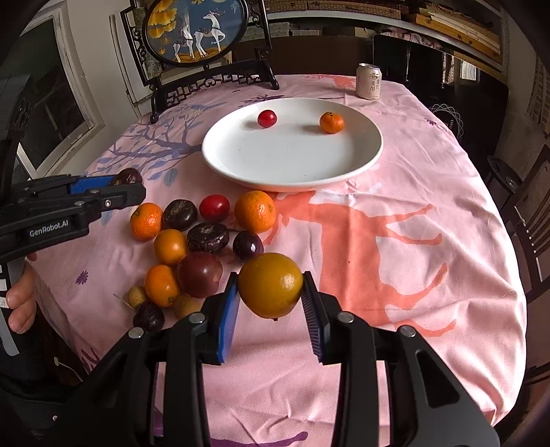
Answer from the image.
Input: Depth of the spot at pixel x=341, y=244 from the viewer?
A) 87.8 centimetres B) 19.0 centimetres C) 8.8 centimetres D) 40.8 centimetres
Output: B) 19.0 centimetres
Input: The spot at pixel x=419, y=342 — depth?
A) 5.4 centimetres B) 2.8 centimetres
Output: A) 5.4 centimetres
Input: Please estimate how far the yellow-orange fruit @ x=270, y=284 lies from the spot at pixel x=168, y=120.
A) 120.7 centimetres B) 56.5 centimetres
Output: B) 56.5 centimetres
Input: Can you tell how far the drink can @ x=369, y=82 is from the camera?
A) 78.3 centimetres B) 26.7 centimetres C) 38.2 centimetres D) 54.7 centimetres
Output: C) 38.2 centimetres
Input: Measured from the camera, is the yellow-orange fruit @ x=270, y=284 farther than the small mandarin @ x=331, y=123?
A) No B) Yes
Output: A) No
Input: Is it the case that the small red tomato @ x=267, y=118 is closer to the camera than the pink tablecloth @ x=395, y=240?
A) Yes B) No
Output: B) No
